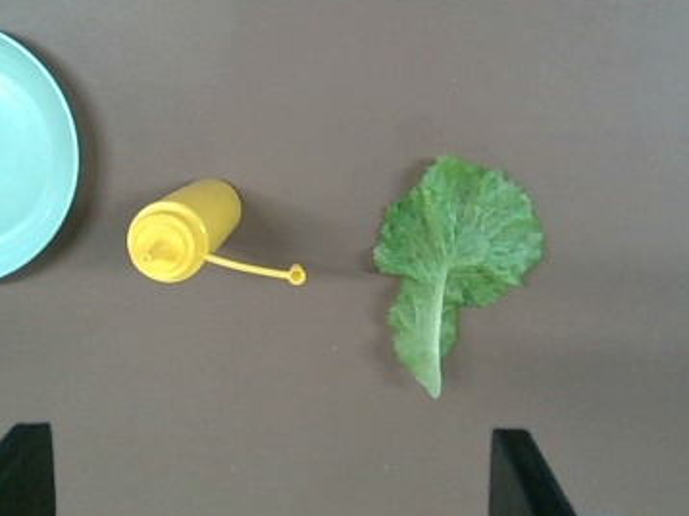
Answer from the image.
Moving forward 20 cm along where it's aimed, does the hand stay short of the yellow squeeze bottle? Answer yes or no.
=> yes
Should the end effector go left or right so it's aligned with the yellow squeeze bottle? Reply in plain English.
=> The yellow squeeze bottle is positioned to the gripper's left.
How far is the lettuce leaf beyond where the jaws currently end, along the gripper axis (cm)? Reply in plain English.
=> For the fingertips to be even with the lettuce leaf, the arm must advance 38 cm.
